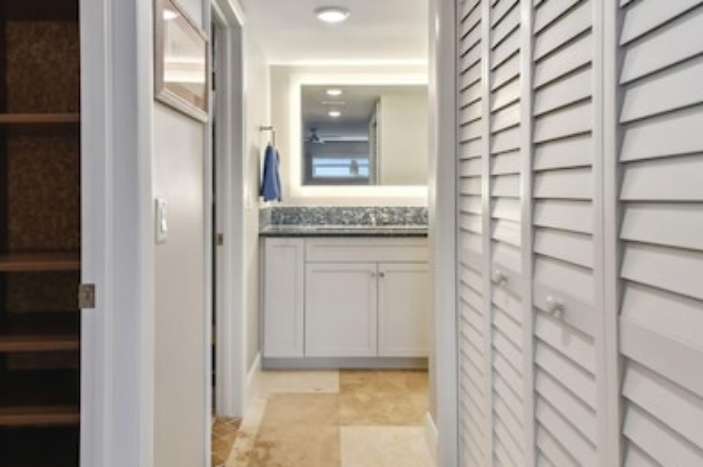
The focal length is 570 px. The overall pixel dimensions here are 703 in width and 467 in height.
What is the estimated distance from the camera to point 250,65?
10.6 feet

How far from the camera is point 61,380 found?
5.63ft

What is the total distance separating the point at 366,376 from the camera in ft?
12.1

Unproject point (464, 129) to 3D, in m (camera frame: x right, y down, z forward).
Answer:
(0.44, -0.41, 2.18)

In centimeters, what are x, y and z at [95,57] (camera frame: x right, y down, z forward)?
(-60, -41, 128)

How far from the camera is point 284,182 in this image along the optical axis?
4.24m

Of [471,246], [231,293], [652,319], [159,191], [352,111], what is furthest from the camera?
[352,111]

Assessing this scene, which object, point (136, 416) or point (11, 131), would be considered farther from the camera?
point (11, 131)

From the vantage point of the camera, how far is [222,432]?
2.86 metres

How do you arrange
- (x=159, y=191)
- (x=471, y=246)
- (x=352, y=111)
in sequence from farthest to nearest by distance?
(x=352, y=111), (x=471, y=246), (x=159, y=191)

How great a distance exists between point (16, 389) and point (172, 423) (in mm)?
453

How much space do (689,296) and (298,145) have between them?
363 cm

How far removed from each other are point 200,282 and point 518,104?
4.14 feet

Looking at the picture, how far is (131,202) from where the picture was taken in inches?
52.2

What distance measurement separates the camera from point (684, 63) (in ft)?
2.63

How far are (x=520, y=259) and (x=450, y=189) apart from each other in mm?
802

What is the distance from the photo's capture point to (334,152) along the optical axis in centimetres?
425

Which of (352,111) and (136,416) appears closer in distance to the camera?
(136,416)

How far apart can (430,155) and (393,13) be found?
0.93 metres

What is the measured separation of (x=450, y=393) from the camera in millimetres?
2390

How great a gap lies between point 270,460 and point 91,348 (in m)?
1.45

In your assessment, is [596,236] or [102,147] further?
[102,147]

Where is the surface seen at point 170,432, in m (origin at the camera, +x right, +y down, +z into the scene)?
(-0.54, 0.58, 1.72)
